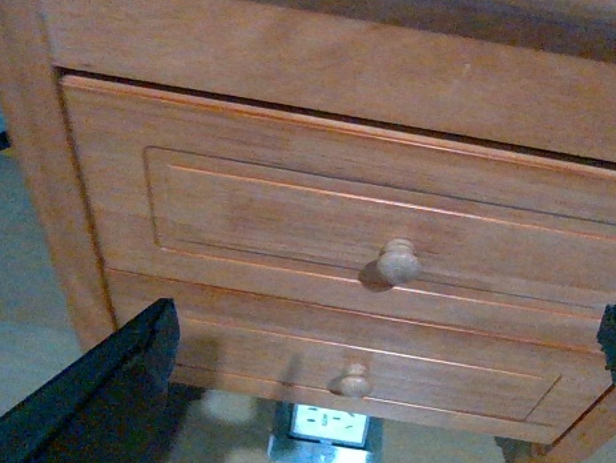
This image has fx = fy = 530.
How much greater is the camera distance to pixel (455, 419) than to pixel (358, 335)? About 0.071 m
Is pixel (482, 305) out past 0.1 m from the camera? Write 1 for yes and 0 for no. 1
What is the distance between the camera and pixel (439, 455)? About 0.546 m
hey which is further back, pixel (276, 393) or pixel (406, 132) Pixel (276, 393)
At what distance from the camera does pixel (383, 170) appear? About 0.260 m
